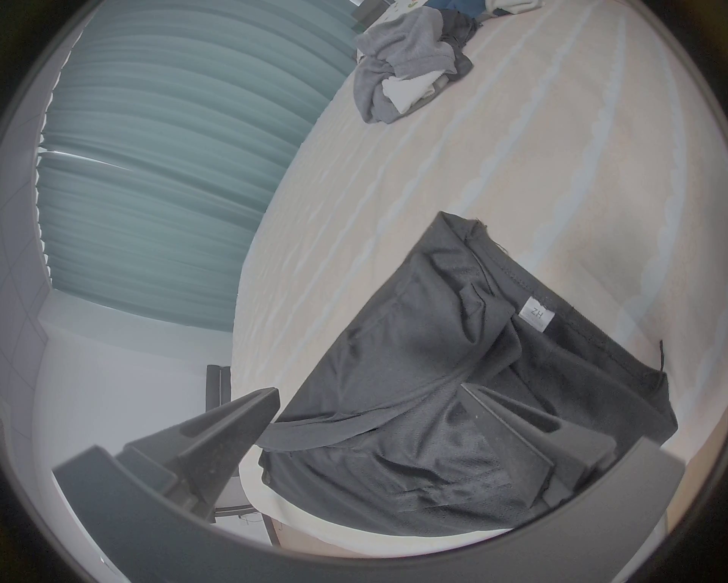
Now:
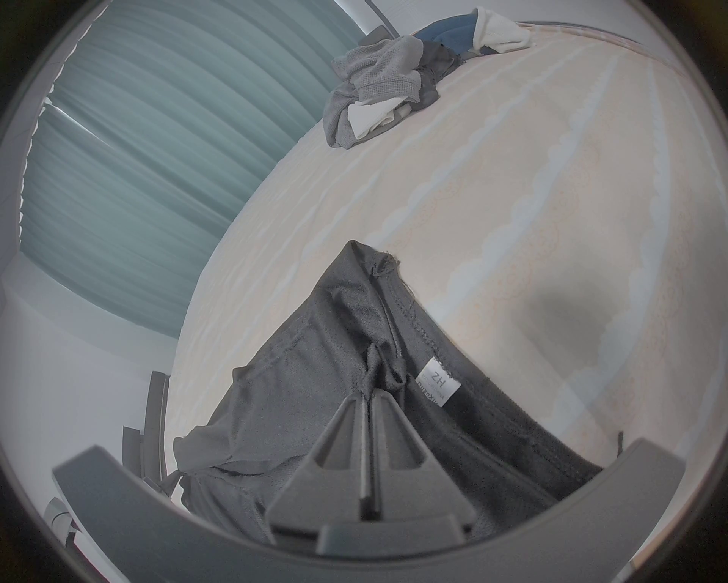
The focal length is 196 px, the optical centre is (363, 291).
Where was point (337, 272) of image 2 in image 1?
[432, 240]
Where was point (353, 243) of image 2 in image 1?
[441, 213]
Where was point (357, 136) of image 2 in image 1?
[401, 111]
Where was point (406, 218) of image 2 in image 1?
[483, 188]
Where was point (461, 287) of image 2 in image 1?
[542, 243]
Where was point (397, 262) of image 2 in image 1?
[484, 226]
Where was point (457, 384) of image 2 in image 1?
[552, 314]
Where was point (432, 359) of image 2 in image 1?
[530, 298]
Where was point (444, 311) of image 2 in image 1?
[532, 263]
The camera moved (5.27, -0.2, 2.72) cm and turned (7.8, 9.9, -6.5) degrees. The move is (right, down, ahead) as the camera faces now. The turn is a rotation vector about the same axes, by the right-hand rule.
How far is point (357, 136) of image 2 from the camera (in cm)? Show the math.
Match in image 1: (401, 111)
Lens distortion: too large to triangulate
Estimated depth ≈ 25.0 cm
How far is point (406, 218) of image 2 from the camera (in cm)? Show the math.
Match in image 1: (483, 188)
Lens distortion: too large to triangulate
Estimated depth ≈ 14.2 cm
